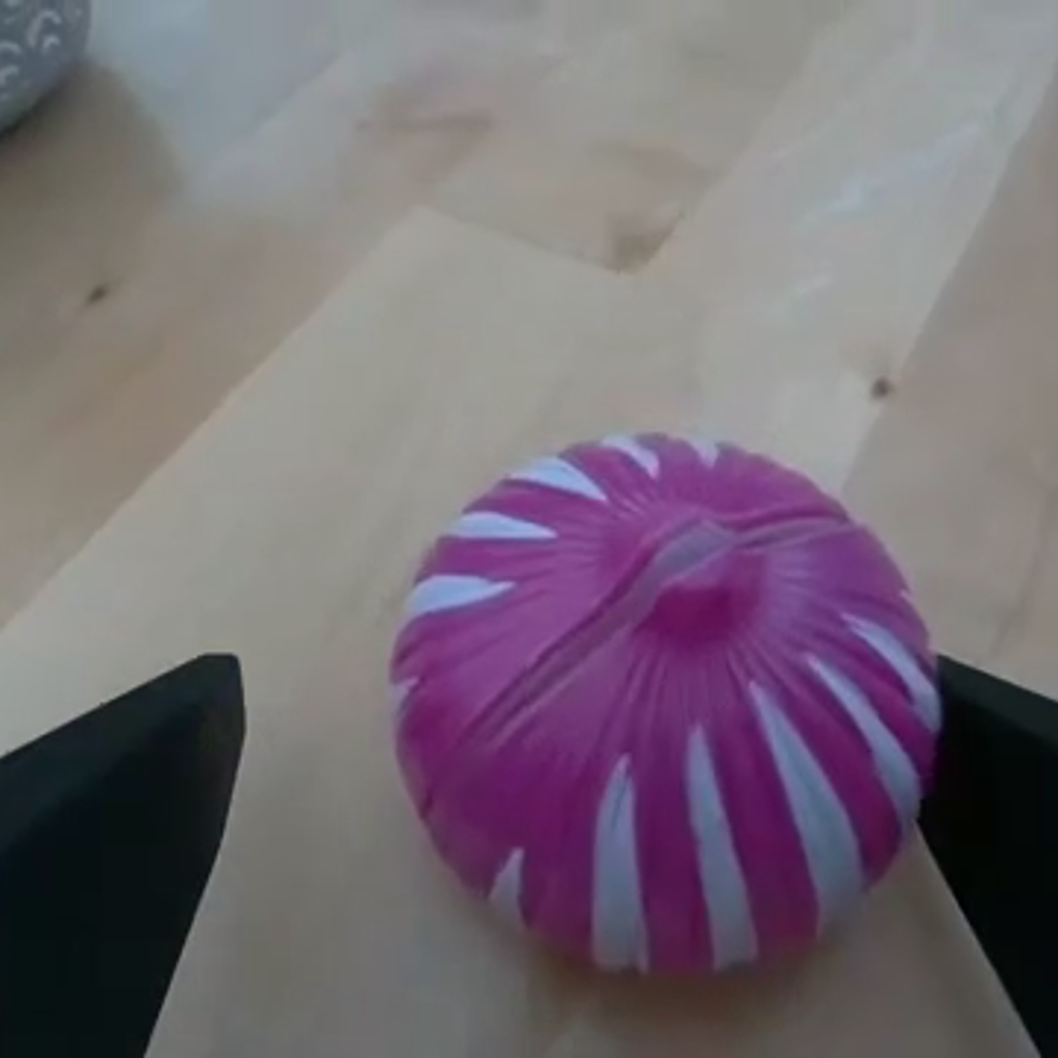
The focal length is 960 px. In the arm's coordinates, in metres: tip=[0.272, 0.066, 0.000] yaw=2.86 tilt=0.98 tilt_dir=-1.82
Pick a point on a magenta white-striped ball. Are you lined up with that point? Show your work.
Magenta white-striped ball: pixel (665, 700)
Where the gripper would land if it went straight down: (574, 703)
Gap right in the image ~ 0.006 m
Gap up in the image ~ -0.014 m
Image right, in the arm's axes = (cos(yaw), sin(yaw)) = (cos(2.86), sin(2.86)) = (-0.961, 0.278)
Image up, in the arm's axes = (-sin(yaw), cos(yaw)) = (-0.278, -0.961)
Move = gap right * image right + gap up * image up = 0.006 * (-0.961, 0.278) + (-0.014) * (-0.278, -0.961) = (-0.002, 0.015) m
Goal = tip + move = (0.272, 0.066) + (-0.002, 0.015) = (0.270, 0.081) m
Distance to move = sqrt((-0.002)**2 + 0.015**2) = 0.015 m
Lined up (within 0.02 m)? 0.015 < 0.02, so yes
